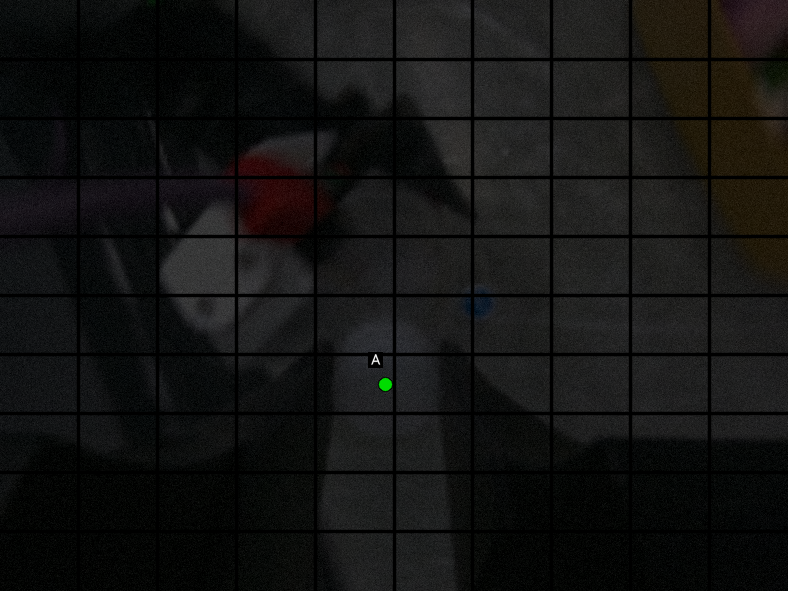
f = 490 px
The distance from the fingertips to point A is 2.1 cm.
